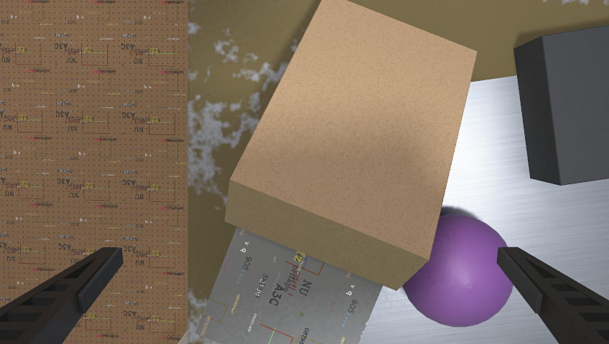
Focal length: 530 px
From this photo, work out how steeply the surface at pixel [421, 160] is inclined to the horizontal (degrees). 38
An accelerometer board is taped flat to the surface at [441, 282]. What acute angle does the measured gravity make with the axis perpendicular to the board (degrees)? 23
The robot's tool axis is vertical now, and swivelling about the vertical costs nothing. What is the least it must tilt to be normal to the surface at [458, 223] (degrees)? 66
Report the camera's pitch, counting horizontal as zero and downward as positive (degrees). 85
